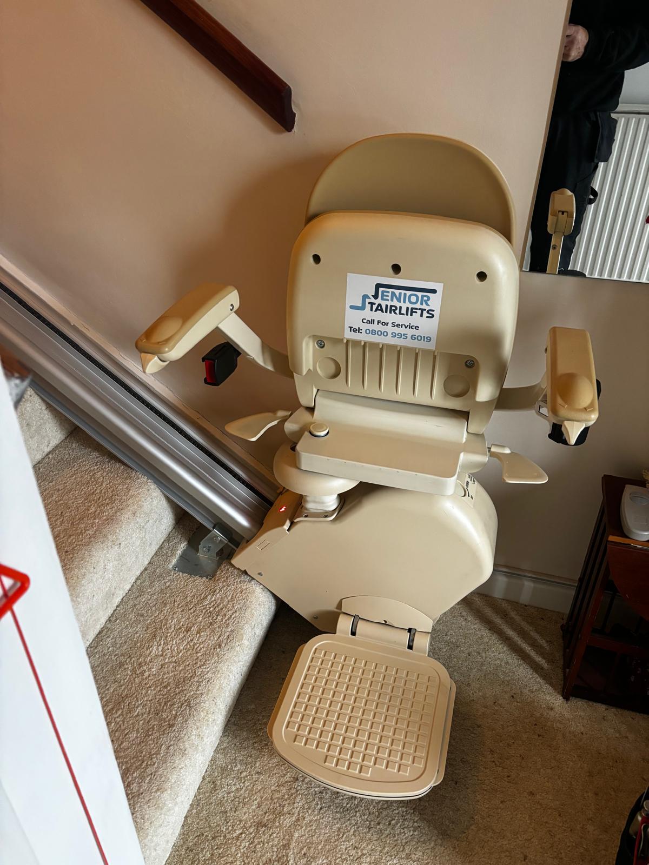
the ribbed rubber footplate mat - width (meters) = 0.3
the chair backrest distance from viewpoint (meters) = 1.3
width (the chair backrest) (meters) = 0.4
nearer of the armrest @ (199, 325) and the ribbed rubber footplate mat = armrest
